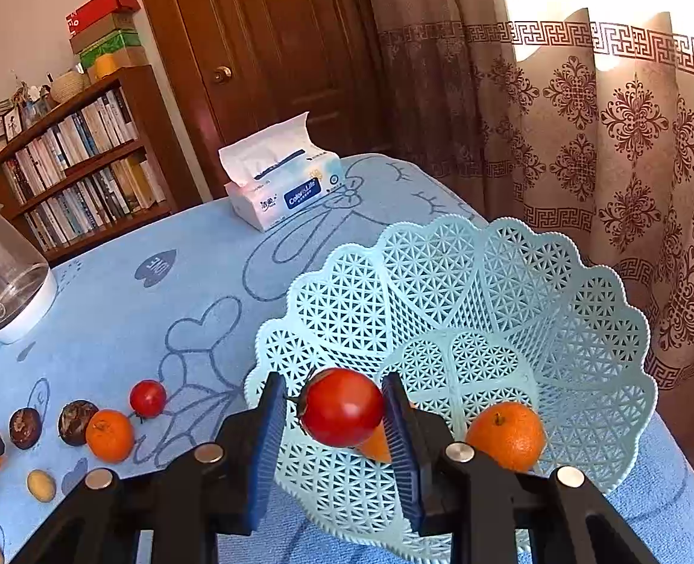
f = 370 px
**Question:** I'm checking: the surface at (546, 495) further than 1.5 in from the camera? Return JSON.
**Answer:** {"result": true}

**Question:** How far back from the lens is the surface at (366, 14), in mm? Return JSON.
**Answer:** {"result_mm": 1088}

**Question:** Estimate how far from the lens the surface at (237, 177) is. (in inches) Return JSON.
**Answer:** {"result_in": 16.4}

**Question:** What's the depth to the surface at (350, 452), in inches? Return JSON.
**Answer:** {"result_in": 7.3}

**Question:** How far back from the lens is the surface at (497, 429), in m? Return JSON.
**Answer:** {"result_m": 0.153}

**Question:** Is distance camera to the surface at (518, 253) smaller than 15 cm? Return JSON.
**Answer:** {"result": false}

